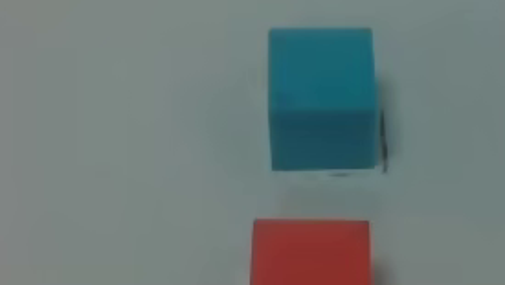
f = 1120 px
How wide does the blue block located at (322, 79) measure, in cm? 4.0 cm
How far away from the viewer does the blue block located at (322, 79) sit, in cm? 41.9 cm
